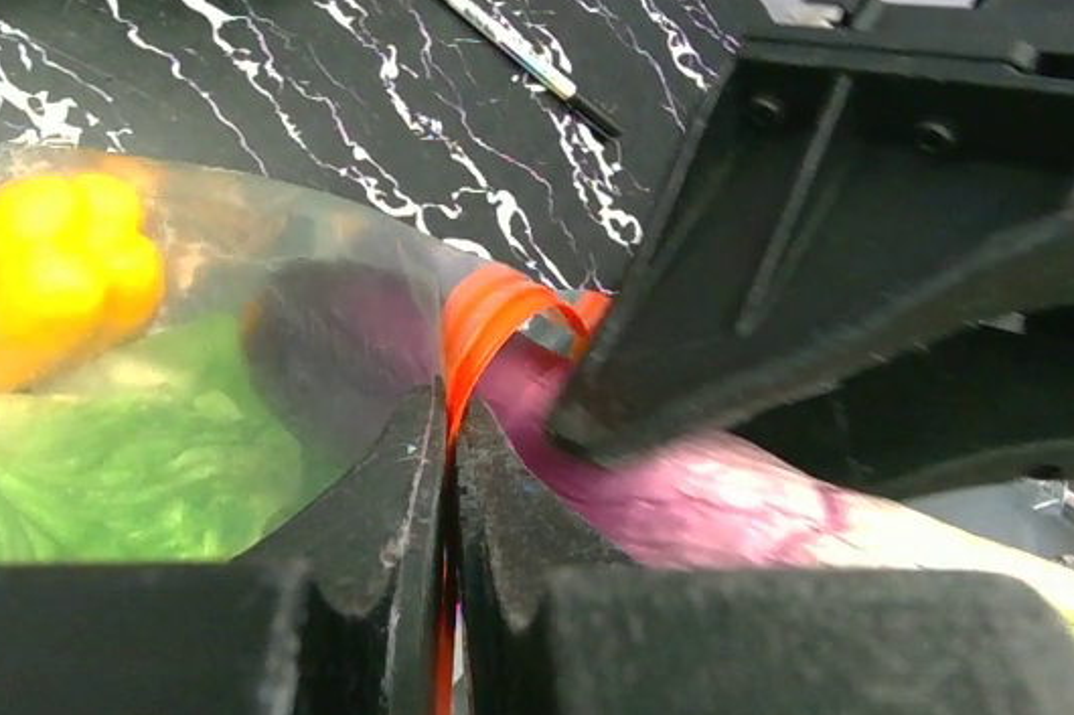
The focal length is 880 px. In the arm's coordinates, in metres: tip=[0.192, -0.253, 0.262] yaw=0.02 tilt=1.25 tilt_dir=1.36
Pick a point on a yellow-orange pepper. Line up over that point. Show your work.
Yellow-orange pepper: pixel (31, 276)
Spot straight below the gripper: (105, 494)
Gap right in the image ≈ -0.050 m
Gap up in the image ≈ 0.055 m
Image right, in the arm's axes = (cos(yaw), sin(yaw)) = (cos(0.02), sin(0.02)) = (1.000, 0.020)
Image up, in the arm's axes = (-sin(yaw), cos(yaw)) = (-0.020, 1.000)
Move = gap right × image right + gap up × image up = -0.050 × (1.000, 0.020) + 0.055 × (-0.020, 1.000) = (-0.051, 0.054) m
New position = tip + move = (0.192, -0.253) + (-0.051, 0.054) = (0.141, -0.199) m
Length of the move = √((-0.051)² + 0.054²) = 0.074 m
Lined up to begin with (within 0.02 m)? 0.074 ≥ 0.02, so no
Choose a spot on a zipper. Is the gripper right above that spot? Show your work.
Zipper: pixel (489, 316)
Spot straight below the gripper: (105, 494)
Gap right in the image ≈ -0.008 m, after correcting for the viewing angle (in raw pixels, the point is right of the landing spot)
Gap up in the image ≈ 0.008 m
Image right, in the arm's axes = (cos(yaw), sin(yaw)) = (cos(0.02), sin(0.02)) = (1.000, 0.020)
Image up, in the arm's axes = (-sin(yaw), cos(yaw)) = (-0.020, 1.000)
Move = gap right × image right + gap up × image up = -0.008 × (1.000, 0.020) + 0.008 × (-0.020, 1.000) = (-0.008, 0.008) m
New position = tip + move = (0.192, -0.253) + (-0.008, 0.008) = (0.184, -0.245) m
Length of the move = √((-0.008)² + 0.008²) = 0.011 m
Lined up (within 0.02 m)? 0.011 < 0.02, so yes
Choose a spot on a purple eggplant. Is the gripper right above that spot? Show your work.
Purple eggplant: pixel (722, 505)
Spot straight below the gripper: (105, 494)
Gap right in the image ≈ 0.041 m
Gap up in the image ≈ -0.017 m
Image right, in the arm's axes = (cos(yaw), sin(yaw)) = (cos(0.02), sin(0.02)) = (1.000, 0.020)
Image up, in the arm's axes = (-sin(yaw), cos(yaw)) = (-0.020, 1.000)
Move = gap right × image right + gap up × image up = 0.041 × (1.000, 0.020) + (-0.017) × (-0.020, 1.000) = (0.041, -0.016) m
New position = tip + move = (0.192, -0.253) + (0.041, -0.016) = (0.233, -0.269) m
Length of the move = √(0.041² + (-0.016)²) = 0.044 m
Lined up (within 0.02 m)? 0.044 ≥ 0.02, so no
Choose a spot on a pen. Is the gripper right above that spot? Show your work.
Pen: pixel (511, 47)
Spot straight below the gripper: (105, 494)
Gap right in the image ≈ 0.198 m
Gap up in the image ≈ 0.270 m
Image right, in the arm's axes = (cos(yaw), sin(yaw)) = (cos(0.02), sin(0.02)) = (1.000, 0.020)
Image up, in the arm's axes = (-sin(yaw), cos(yaw)) = (-0.020, 1.000)
Move = gap right × image right + gap up × image up = 0.198 × (1.000, 0.020) + 0.270 × (-0.020, 1.000) = (0.193, 0.274) m
New position = tip + move = (0.192, -0.253) + (0.193, 0.274) = (0.385, 0.021) m
Length of the move = √(0.193² + 0.274²) = 0.335 m
Lined up (within 0.02 m)? 0.335 ≥ 0.02, so no
